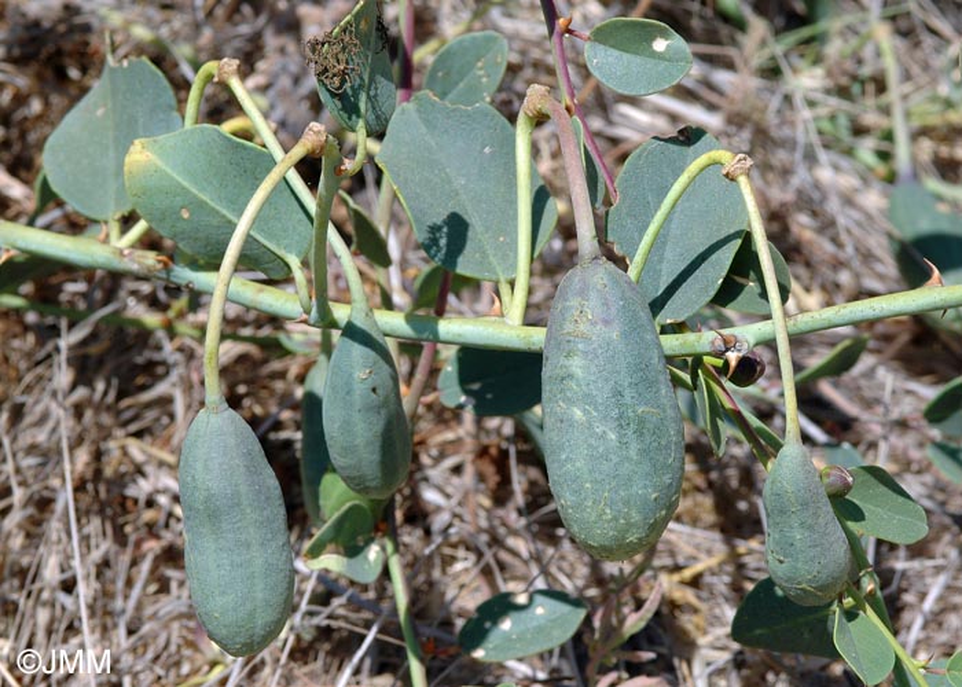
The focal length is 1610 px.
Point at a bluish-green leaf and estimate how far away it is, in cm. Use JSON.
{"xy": [685, 227], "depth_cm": 29.8}
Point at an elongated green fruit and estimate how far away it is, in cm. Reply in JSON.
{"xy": [608, 415], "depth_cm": 23.7}
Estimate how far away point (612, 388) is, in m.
0.24
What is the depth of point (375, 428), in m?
0.27
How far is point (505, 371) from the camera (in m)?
0.33
